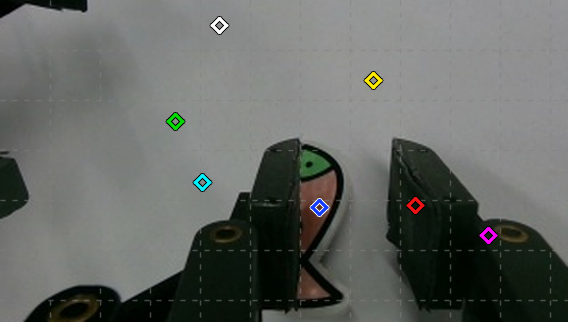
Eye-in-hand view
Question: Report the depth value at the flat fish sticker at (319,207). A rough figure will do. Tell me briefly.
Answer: From the lens, the flat fish sticker at (319,207) is about 11 centimetres away.

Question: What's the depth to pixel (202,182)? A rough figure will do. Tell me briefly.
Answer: Pixel (202,182) lies at roughly 14 centimetres from the camera.

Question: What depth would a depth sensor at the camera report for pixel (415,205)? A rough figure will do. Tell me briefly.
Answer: In this image, the depth of pixel (415,205) is roughly 8 centimetres.

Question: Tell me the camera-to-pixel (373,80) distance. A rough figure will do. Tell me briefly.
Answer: The depth of pixel (373,80) is 14 centimetres.

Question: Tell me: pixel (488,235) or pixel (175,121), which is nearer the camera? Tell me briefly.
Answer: Checking pixel (488,235) against pixel (175,121), the one with less depth is pixel (488,235).

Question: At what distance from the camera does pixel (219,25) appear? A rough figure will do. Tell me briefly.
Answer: The estimated depth of pixel (219,25) from the camera is 18 centimetres.

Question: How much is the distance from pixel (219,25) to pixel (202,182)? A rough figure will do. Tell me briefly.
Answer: From pixel (219,25) to pixel (202,182) it is 8 centimetres.

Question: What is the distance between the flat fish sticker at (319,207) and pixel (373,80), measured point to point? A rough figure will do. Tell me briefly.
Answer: A string stretched from the flat fish sticker at (319,207) to pixel (373,80) would measure 5 centimetres.

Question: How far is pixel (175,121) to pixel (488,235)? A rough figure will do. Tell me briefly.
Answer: The direct distance between pixel (175,121) and pixel (488,235) works out to 12 centimetres.

